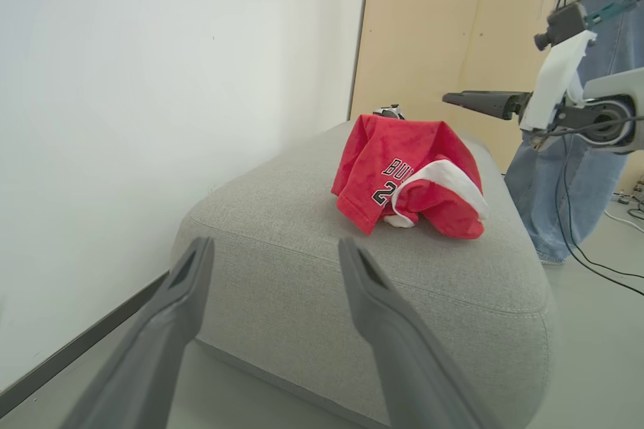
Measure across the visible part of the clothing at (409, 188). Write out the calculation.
Real size ≈ 14.1 cm
Edges: (408, 226), (413, 121)
Size in the image = √((413 − 408)² + (226 − 121)²) = 105 px
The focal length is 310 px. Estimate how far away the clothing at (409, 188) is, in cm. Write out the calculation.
Depth = focal length × real size ÷ size in the image = 310 × 14.1 ÷ 105 = 41.6 cm
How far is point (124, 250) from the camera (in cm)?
67.7
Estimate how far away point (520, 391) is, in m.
0.336
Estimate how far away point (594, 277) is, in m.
0.940
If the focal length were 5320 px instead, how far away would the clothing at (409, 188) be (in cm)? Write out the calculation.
Depth = focal length × real size ÷ size in the image = 5320 × 14.1 ÷ 105 = 714.4 cm
